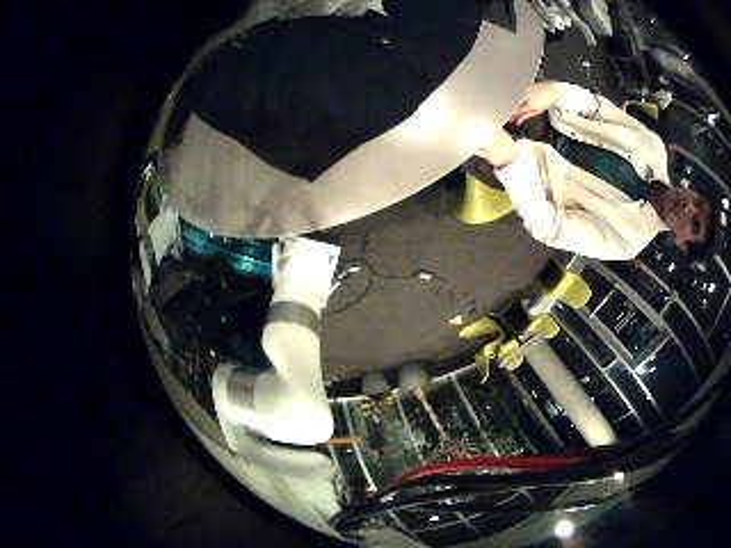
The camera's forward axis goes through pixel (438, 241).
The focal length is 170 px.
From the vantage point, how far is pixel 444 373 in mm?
2887

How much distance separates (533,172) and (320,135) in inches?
17.62

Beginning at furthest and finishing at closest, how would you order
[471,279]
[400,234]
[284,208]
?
[471,279]
[400,234]
[284,208]

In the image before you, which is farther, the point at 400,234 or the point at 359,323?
the point at 359,323

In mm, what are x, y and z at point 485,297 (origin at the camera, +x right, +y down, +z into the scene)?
(595, 721, 2082)

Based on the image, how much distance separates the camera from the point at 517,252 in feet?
6.025

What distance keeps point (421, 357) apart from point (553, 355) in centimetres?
249.3

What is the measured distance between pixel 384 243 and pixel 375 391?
6.956ft

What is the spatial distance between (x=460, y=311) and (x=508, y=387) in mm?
3508

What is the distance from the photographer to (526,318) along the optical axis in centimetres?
256.3

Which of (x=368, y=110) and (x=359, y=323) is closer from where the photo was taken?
(x=368, y=110)

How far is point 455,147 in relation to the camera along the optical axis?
255mm

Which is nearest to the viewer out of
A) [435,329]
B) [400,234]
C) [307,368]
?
[307,368]

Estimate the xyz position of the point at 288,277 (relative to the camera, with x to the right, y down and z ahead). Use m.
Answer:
(-0.277, 0.067, 0.249)

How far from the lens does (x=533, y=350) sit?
2.681 m

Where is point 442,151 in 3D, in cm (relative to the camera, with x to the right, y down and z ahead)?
(0.5, -14.1, 25.1)

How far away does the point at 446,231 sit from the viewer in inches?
51.45

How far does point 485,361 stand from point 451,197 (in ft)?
6.621

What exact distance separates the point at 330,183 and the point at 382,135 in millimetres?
100

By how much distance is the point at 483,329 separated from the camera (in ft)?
7.516

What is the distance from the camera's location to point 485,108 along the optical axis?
0.234m

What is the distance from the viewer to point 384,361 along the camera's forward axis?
2070 mm

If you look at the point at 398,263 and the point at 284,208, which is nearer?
the point at 284,208
